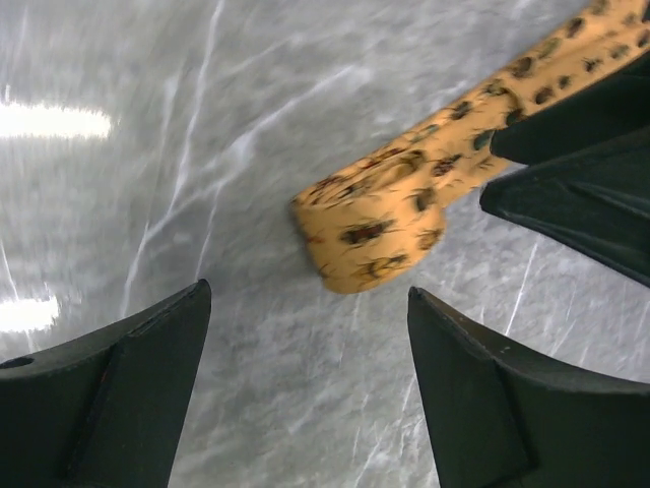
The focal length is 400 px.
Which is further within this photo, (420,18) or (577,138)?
(420,18)

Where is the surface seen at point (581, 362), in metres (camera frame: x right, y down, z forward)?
(0.256, 0.115, 0.391)

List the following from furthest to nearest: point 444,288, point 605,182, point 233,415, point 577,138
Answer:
1. point 444,288
2. point 233,415
3. point 577,138
4. point 605,182

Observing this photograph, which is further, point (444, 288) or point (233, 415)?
point (444, 288)

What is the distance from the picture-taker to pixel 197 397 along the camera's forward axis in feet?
0.715

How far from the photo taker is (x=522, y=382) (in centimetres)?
6.4

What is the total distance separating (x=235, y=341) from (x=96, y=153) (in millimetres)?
118

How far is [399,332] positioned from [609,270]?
0.850 ft

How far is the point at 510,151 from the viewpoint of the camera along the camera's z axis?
0.217 m

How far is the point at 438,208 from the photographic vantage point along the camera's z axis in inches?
8.20

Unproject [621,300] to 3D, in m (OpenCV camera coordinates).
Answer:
(0.309, 0.056, 0.408)

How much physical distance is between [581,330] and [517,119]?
0.227 metres

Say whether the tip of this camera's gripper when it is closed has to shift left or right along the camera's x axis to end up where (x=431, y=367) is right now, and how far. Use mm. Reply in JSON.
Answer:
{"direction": "right", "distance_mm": 37}

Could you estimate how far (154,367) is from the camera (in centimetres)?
10.2

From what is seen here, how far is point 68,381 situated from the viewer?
6.8cm

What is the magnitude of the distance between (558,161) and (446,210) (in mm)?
127

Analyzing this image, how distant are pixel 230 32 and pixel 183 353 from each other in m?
0.159

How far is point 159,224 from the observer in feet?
0.643

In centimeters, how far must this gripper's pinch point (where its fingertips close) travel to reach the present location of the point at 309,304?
9.3

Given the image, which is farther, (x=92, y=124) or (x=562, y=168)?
(x=92, y=124)

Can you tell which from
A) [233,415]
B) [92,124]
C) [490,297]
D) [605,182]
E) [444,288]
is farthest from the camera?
[490,297]

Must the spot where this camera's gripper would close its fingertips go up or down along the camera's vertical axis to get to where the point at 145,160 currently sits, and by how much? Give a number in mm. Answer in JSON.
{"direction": "up", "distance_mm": 59}

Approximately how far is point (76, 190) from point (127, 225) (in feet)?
0.085

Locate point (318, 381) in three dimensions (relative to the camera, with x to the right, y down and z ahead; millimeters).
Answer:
(-3, 86, 252)

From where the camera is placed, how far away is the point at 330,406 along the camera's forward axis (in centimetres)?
25.9

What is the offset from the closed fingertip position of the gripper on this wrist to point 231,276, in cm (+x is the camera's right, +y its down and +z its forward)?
(-4.4, -0.2, 6.7)

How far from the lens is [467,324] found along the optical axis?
0.341 feet
